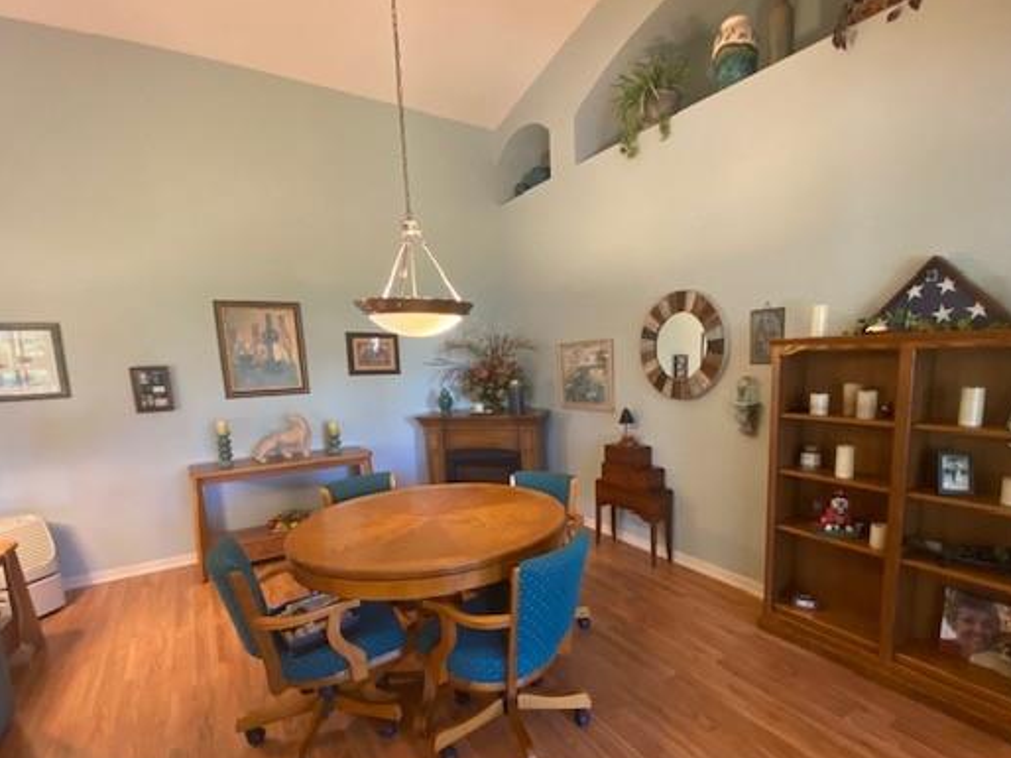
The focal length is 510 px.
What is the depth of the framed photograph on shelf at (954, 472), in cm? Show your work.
Edges: (954, 451), (954, 495)
Real size ~ 19.7 cm
Size in pixels = 495 - 451 = 44 px
Distance from the camera = focal length * real size / size in pixels = 510 * 19.7 / 44 = 228.3 cm
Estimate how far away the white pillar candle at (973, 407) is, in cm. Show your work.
Edges: (974, 386), (969, 428)
Real size ~ 17.4 cm
Size in pixels = sqrt((974 - 969)**2 + (428 - 386)**2) = 42 px
Distance from the camera = focal length * real size / size in pixels = 510 * 17.4 / 42 = 211.3 cm
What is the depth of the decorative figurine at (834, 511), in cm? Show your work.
Edges: (836, 492), (836, 535)
Real size ~ 23.2 cm
Size in pixels = 535 - 492 = 43 px
Distance from the camera = focal length * real size / size in pixels = 510 * 23.2 / 43 = 275.2 cm
